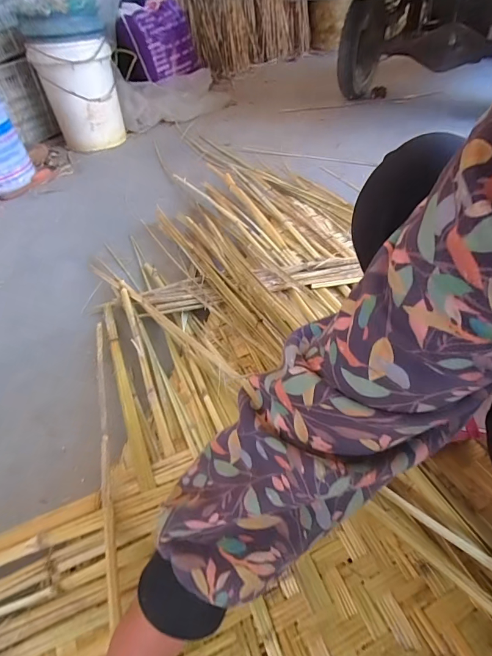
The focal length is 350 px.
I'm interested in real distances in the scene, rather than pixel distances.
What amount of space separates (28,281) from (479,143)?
973 mm

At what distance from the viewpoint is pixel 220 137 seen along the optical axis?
1.543m

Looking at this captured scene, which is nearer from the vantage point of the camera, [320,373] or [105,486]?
[320,373]

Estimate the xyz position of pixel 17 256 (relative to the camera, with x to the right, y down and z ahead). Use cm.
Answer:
(-64.3, -20.0, 98.0)

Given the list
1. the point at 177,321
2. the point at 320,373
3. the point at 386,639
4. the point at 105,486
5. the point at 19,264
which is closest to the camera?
the point at 320,373

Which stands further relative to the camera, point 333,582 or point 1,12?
point 1,12

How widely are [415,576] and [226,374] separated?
0.347 m

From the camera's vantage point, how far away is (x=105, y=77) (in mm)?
1404

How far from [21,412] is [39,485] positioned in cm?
14.6

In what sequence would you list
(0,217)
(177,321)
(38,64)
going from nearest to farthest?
(177,321)
(0,217)
(38,64)

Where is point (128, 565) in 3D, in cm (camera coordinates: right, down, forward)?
(-13.7, 27.6, 40.5)

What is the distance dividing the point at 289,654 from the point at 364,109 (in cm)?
211.3

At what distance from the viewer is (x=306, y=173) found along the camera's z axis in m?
1.162

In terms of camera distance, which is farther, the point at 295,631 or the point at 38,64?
the point at 38,64

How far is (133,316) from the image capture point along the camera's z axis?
2.315ft

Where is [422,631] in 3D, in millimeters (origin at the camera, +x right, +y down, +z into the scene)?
(182, 314, 359)

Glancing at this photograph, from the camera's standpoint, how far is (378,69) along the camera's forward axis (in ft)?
6.453

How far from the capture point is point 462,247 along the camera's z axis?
13.0cm

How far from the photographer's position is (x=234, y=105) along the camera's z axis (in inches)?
73.98

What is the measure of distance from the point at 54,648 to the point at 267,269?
65.9cm

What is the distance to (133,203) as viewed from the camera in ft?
3.819

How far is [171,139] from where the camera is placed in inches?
61.98

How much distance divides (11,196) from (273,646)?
1472 millimetres
